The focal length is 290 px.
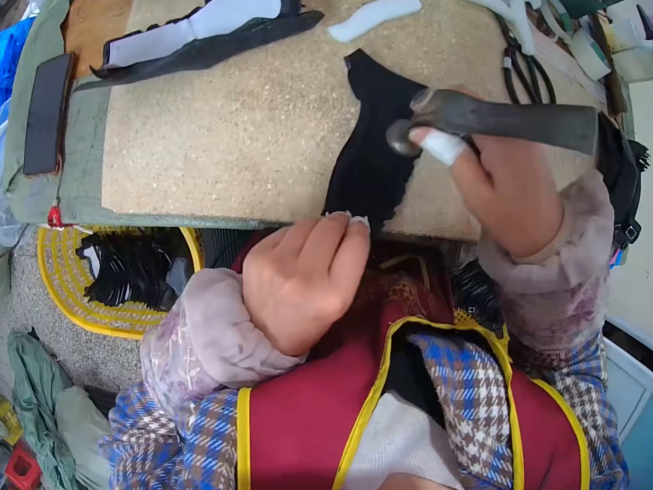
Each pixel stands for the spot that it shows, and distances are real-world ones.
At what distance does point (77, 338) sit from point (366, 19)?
156.5 cm

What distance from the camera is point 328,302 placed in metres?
0.161

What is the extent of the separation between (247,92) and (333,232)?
0.164 meters

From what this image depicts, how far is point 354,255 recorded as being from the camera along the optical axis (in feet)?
0.586

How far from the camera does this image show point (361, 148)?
0.252 metres

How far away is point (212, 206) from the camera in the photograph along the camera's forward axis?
0.844ft

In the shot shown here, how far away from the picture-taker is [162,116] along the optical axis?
0.230 m

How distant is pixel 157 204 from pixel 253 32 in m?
0.190

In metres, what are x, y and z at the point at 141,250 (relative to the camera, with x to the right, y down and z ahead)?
(-0.580, 0.013, 0.785)

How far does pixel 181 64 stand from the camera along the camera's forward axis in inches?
7.90

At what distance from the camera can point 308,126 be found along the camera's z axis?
0.255m

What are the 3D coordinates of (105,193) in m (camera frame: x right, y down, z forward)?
(-0.229, -0.057, 0.237)

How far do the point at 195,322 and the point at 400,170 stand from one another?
20.2cm

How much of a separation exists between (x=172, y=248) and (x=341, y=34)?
28.97 inches

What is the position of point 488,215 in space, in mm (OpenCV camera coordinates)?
(92, -17, 145)

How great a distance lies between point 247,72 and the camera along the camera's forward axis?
23.3 centimetres

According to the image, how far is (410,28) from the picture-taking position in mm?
242
